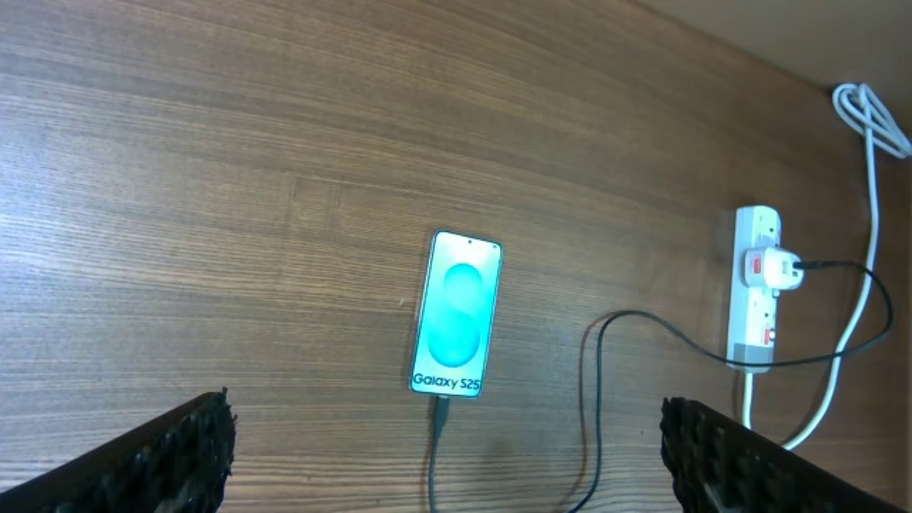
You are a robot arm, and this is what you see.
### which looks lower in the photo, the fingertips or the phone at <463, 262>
the fingertips

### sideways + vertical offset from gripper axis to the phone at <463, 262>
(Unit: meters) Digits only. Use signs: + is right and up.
(0.006, -0.119)

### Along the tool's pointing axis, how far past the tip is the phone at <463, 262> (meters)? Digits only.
0.309

